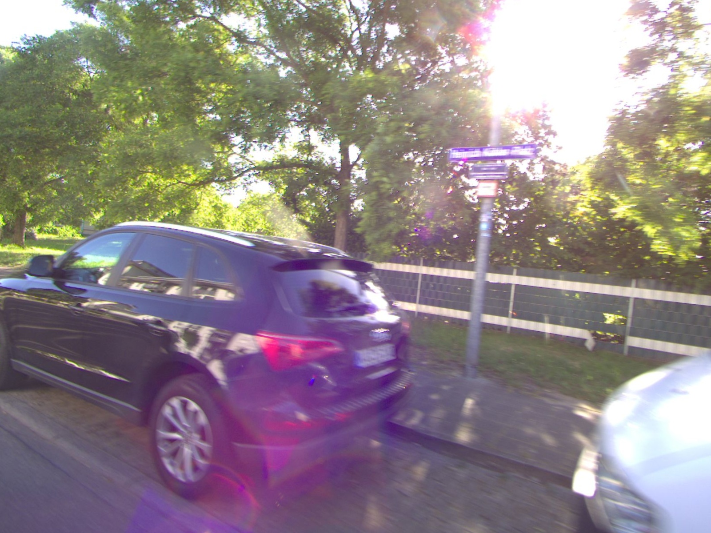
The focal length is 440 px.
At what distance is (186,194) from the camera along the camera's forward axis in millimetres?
12770

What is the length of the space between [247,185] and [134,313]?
8.57 meters

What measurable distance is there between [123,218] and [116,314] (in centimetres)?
796

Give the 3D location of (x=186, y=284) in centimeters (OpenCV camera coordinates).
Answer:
(-112, 12, 301)

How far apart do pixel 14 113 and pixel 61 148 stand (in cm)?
181

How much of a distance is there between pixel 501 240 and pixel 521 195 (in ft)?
4.85

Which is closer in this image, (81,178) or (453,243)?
(453,243)

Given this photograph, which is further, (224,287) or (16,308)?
(16,308)

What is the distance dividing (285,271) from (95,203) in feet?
41.4

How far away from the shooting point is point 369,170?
6216 millimetres

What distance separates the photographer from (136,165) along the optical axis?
10.6 metres

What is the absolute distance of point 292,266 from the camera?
2842 millimetres

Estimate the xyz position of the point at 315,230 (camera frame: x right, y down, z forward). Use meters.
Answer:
(-1.24, -1.08, 13.97)

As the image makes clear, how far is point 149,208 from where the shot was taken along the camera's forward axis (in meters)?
10.5

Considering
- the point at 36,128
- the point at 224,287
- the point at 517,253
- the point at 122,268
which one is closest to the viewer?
the point at 224,287

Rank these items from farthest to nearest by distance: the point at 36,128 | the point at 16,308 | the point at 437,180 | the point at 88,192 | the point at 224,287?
1. the point at 36,128
2. the point at 88,192
3. the point at 437,180
4. the point at 16,308
5. the point at 224,287

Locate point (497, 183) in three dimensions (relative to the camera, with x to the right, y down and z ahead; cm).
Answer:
(184, -102, 554)

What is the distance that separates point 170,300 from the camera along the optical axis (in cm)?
298

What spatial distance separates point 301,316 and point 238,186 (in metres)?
9.56

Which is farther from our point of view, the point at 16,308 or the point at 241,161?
the point at 241,161

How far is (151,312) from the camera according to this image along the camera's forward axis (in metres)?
2.86

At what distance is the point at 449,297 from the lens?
11.4 meters

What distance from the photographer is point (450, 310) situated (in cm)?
1129
